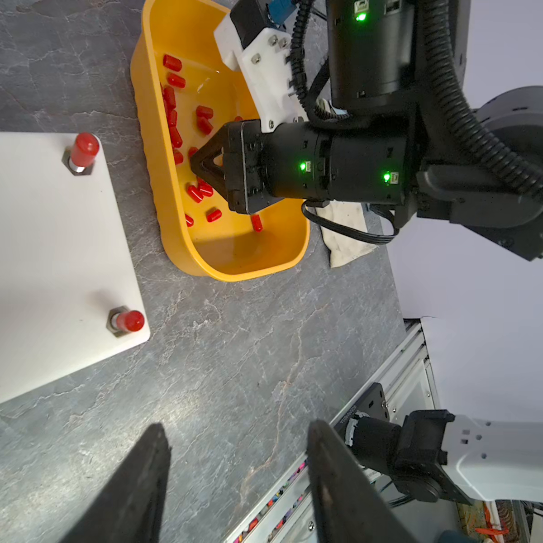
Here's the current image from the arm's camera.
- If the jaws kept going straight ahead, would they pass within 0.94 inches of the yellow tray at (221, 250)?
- nope
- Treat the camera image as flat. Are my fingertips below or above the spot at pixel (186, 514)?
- above
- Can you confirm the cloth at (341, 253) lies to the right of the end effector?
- yep
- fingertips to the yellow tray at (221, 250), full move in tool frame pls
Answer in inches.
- 0.5 inches to the left, 1.9 inches down and 9.8 inches forward
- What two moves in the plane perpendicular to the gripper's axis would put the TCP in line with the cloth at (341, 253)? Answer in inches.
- 6.8 inches to the right and 4.4 inches down
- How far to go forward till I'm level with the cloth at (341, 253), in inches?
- about 14.8 inches
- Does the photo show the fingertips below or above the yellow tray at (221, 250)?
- below
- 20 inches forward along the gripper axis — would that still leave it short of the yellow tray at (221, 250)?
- nope
